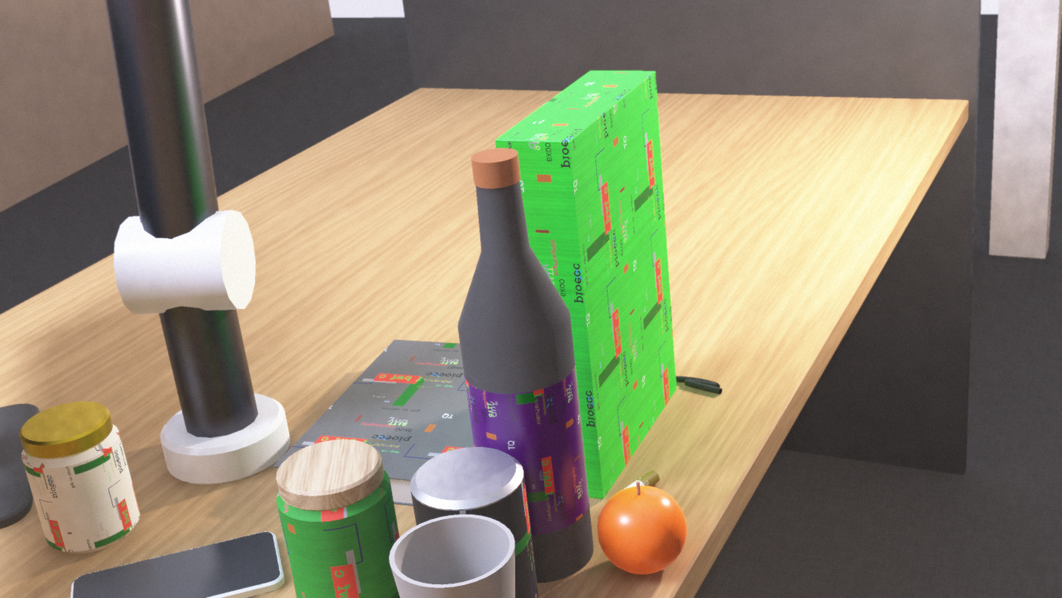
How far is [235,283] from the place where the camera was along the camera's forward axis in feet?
3.450

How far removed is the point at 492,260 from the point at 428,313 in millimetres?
531

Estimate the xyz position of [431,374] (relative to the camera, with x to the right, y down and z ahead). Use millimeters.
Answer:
(-90, 68, 1187)

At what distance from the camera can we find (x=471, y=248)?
60.42 inches

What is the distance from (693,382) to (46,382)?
64.6cm

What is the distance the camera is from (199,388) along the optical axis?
1078mm

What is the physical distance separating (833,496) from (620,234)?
1.220 meters

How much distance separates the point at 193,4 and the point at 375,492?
430.3cm

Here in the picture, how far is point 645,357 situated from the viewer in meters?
1.077

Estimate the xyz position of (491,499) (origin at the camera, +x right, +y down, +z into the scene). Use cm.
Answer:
(-2.4, 12.6, 82.7)

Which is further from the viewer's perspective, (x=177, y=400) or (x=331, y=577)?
(x=177, y=400)

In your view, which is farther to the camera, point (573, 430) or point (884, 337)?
point (884, 337)

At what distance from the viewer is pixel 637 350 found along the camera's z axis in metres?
1.059

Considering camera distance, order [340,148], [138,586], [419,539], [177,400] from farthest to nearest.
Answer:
[340,148]
[177,400]
[138,586]
[419,539]

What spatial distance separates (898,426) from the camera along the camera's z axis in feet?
6.975

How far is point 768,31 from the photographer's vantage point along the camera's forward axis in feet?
6.419

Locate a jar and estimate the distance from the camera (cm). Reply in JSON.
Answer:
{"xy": [79, 477], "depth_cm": 98.8}

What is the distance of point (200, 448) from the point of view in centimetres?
108.2
